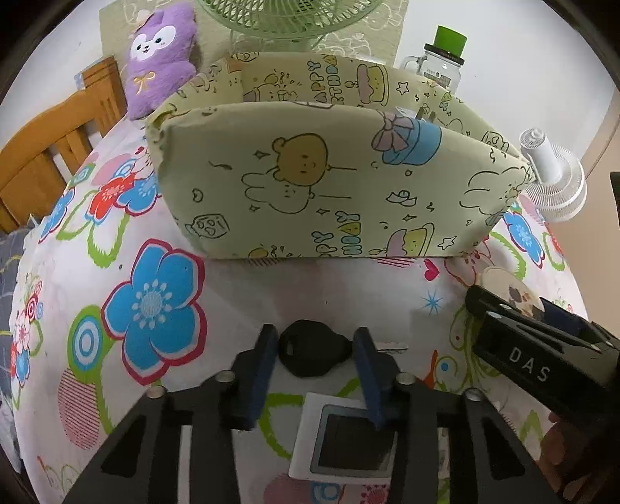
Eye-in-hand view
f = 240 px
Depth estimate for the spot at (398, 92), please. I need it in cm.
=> 16.8 cm
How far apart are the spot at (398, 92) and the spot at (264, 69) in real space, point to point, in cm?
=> 12.5 cm
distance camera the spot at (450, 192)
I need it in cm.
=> 9.7 cm
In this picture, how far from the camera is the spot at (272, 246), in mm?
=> 130 mm
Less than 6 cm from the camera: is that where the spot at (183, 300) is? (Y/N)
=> N
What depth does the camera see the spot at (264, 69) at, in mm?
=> 147 mm
